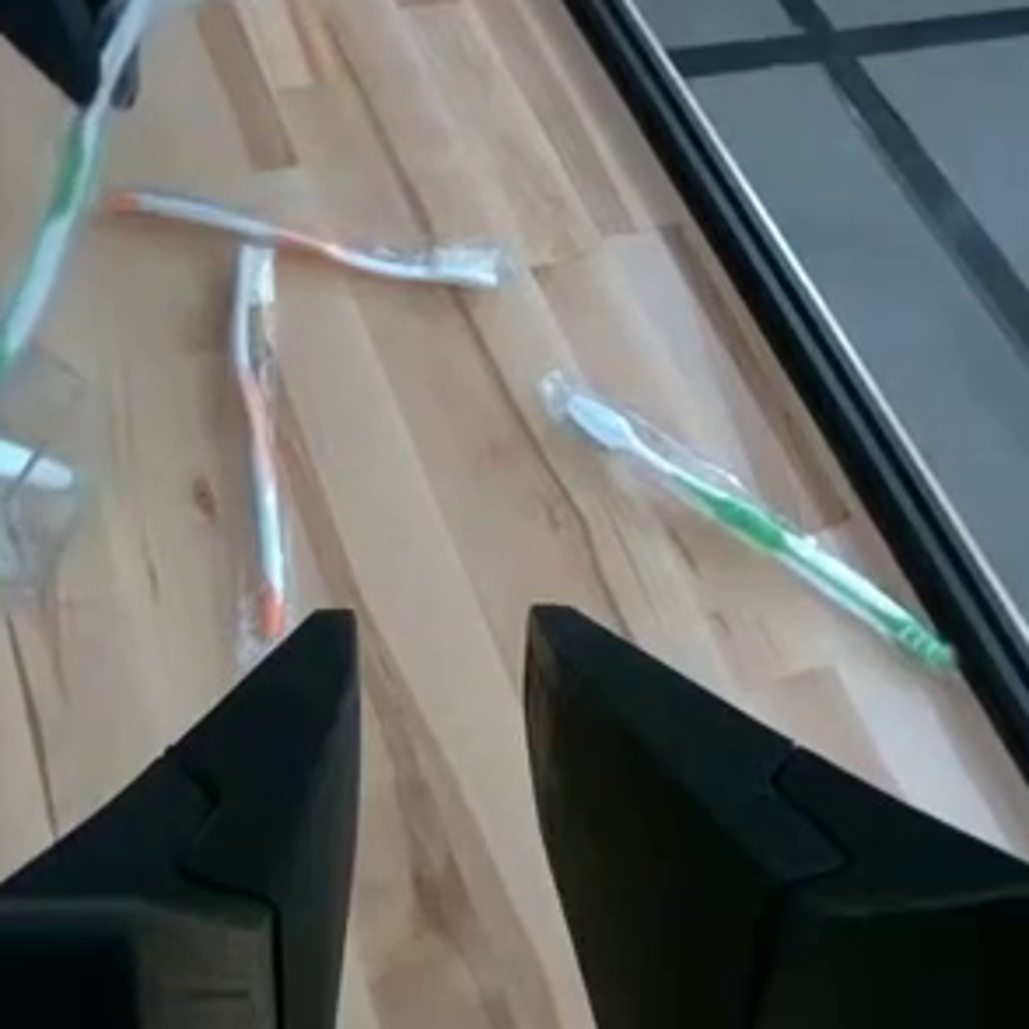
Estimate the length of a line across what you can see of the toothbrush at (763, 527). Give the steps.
Real size ≈ 20.0 cm
Endpoints: (543, 380), (953, 655)
Size in pixels = √((953 − 543)² + (655 − 380)²) = 494 px
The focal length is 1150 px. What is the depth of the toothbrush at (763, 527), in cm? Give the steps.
Depth = focal length × real size ÷ size in pixels = 1150 × 20.0 ÷ 494 = 46.6 cm
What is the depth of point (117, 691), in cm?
41.8
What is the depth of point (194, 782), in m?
0.072
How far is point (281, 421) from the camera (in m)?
0.482
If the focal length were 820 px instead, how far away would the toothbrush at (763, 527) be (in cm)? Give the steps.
Depth = focal length × real size ÷ size in pixels = 820 × 20.0 ÷ 494 = 33.2 cm
